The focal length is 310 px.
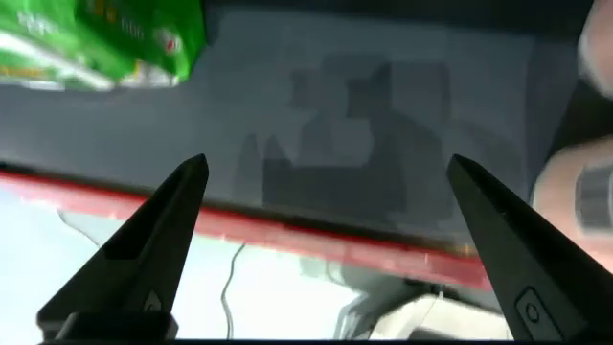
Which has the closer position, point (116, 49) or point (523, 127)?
point (116, 49)

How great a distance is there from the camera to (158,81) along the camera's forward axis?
0.21 meters

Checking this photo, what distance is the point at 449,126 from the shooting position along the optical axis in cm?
19.7

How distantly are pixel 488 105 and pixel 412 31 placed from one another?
0.07m

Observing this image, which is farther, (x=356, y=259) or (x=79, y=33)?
(x=356, y=259)

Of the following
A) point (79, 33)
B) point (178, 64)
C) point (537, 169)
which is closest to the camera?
point (79, 33)

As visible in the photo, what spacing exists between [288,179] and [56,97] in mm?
184

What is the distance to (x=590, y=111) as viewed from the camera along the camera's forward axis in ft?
0.62

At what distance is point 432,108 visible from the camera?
7.84 inches

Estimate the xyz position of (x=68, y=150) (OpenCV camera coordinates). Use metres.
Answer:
(-0.169, -0.019, 0.220)

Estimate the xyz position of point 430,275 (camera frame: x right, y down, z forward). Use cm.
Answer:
(7.7, 6.2, 19.9)

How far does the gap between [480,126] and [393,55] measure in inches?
2.80

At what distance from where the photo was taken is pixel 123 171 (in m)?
0.21

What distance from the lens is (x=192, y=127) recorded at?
0.697 feet

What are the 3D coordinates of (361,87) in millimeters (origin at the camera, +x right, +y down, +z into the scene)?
(35, -59, 205)

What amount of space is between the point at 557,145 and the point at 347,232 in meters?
0.14

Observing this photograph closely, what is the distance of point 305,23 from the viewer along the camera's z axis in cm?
21.5

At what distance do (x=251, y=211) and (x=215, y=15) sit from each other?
14.2 centimetres

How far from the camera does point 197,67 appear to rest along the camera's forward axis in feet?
0.72

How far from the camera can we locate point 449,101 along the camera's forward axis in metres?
0.20

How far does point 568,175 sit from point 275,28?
19.3 cm

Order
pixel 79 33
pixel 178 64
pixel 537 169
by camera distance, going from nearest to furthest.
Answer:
pixel 79 33 < pixel 537 169 < pixel 178 64

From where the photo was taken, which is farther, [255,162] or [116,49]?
[255,162]
